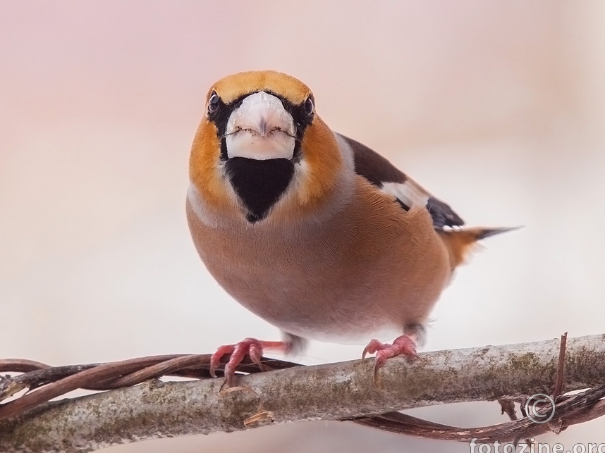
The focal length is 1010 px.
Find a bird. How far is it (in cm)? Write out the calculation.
Pixel: (313, 225)
Edges: (203, 115), (423, 332)
Size in pixels = sqrt((423 - 203)^2 + (332 - 115)^2) = 309 px
Real size: about 9.0 cm
Distance = focal length * real size / size in pixels = 1010 * 9.0 / 309 = 29.4 cm
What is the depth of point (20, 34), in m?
0.387
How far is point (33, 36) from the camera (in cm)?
38.9
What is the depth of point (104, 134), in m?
0.401
